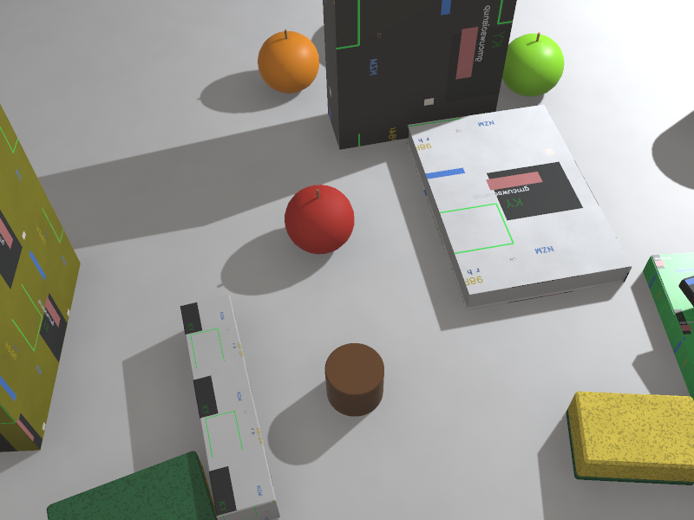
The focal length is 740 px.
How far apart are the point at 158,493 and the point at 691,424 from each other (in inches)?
15.05

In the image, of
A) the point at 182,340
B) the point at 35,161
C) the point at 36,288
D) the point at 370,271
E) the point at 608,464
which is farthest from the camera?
the point at 35,161

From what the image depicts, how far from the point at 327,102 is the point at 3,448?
0.461 m

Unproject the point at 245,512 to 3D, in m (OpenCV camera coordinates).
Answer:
(-0.069, 0.172, 0.503)

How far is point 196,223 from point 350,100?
18.7cm

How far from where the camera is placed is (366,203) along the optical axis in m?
0.710

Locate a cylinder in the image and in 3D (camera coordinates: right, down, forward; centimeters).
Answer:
(354,379), at (0.6, 8.9, 55.4)

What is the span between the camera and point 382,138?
2.473 feet

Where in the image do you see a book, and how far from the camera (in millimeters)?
[513, 208], 671 millimeters

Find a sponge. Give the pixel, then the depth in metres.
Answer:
(631, 438), 0.526 metres

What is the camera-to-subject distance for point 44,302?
58.4 cm

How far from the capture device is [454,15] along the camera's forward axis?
65.5 centimetres

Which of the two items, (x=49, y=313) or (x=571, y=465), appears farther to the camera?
(x=49, y=313)

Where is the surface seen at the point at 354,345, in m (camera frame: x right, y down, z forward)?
(0.006, 0.066, 0.572)

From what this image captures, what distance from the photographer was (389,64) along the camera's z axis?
2.237 feet

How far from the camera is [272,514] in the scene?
520 mm

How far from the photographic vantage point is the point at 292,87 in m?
0.780

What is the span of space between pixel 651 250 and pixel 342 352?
30.8cm

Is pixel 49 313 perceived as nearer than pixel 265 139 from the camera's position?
Yes

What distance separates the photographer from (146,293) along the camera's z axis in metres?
0.650

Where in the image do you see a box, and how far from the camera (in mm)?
(227, 413), 541 mm
